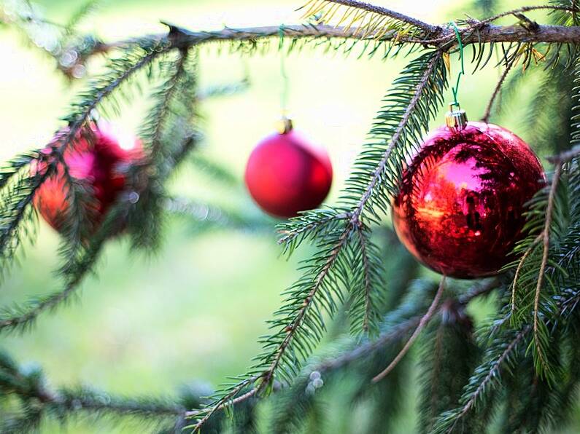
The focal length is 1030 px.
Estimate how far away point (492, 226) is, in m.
0.46
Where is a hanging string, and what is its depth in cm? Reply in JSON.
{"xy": [283, 74], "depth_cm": 61.7}
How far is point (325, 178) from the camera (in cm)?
64.3
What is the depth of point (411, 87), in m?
0.47
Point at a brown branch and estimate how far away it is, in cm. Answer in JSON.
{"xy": [545, 256], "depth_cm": 40.8}
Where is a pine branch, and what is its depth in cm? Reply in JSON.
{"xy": [337, 241], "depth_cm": 45.8}
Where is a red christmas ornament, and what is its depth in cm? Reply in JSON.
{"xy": [465, 196], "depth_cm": 46.4}
